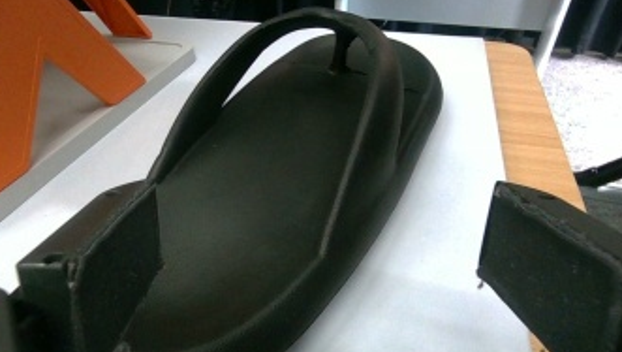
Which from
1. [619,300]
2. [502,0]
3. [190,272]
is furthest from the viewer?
[502,0]

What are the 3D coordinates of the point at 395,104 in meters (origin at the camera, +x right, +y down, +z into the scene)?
(0.037, -0.031, 0.185)

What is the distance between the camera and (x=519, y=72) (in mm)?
366

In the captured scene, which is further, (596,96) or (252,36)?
(596,96)

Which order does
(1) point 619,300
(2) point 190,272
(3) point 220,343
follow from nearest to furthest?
1. (1) point 619,300
2. (3) point 220,343
3. (2) point 190,272

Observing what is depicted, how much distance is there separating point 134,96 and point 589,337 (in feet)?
0.88

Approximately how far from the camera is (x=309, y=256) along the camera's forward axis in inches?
5.51

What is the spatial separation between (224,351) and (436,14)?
5.250ft

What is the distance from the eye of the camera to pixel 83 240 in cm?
6.7

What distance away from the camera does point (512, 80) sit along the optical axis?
354 mm

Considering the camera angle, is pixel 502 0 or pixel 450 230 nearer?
pixel 450 230

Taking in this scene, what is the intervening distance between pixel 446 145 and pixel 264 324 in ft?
0.54

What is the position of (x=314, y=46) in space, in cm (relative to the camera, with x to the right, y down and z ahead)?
(0.2, -9.8, 31.1)

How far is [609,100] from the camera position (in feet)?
5.68

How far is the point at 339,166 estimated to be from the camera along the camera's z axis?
191 millimetres

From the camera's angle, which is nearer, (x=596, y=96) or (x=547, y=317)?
(x=547, y=317)

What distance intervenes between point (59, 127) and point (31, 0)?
76 millimetres

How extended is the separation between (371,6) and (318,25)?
1.44 metres

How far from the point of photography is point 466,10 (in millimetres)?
1478

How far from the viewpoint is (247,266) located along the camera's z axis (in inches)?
5.54

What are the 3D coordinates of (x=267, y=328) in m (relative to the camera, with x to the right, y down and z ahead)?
(-0.013, 0.045, 0.119)

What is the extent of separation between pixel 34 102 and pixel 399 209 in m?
0.18

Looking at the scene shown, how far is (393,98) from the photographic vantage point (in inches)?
7.27
